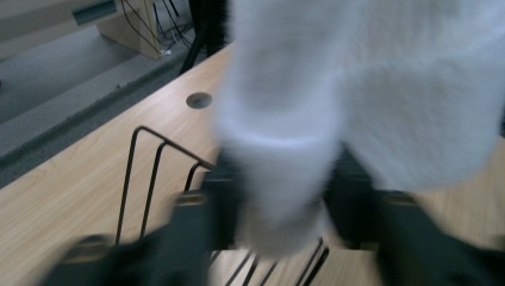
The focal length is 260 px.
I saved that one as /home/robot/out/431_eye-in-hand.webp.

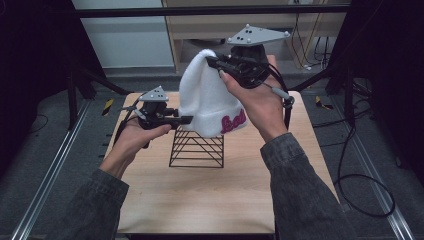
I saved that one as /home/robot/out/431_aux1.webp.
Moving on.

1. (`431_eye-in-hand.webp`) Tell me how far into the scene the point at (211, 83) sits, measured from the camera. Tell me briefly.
I'd say 52.1 cm.
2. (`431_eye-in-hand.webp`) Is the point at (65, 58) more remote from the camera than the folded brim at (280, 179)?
yes
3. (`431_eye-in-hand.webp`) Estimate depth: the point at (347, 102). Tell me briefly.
The depth is 9.4 cm.
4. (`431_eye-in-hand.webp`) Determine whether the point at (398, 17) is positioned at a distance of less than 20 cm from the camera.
yes
